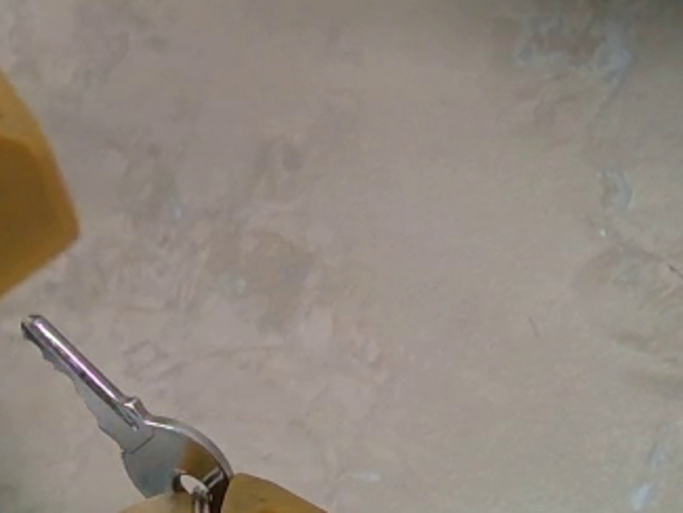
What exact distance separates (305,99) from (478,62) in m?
0.09

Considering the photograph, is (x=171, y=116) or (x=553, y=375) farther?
(x=171, y=116)

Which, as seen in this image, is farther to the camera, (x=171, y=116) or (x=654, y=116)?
(x=171, y=116)

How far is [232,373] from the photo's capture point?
14.47 inches

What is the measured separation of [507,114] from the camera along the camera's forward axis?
0.967 feet

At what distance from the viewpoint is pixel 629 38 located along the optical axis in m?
0.27

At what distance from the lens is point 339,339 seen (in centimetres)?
32.9

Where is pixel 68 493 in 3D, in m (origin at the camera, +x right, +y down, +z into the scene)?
(-0.151, 0.131, 0.443)

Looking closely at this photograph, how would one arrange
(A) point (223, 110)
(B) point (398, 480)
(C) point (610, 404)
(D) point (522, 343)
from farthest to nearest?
1. (A) point (223, 110)
2. (B) point (398, 480)
3. (D) point (522, 343)
4. (C) point (610, 404)

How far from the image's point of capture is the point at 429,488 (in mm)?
293

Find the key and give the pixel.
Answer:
[112,408]

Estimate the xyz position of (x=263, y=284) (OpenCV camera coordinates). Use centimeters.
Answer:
(-3.5, 1.2, 36.3)

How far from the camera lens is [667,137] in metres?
0.26

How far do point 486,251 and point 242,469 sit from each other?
5.66 inches

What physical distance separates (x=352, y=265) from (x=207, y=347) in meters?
0.09

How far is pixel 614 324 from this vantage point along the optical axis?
0.854ft

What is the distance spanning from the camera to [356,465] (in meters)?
0.32
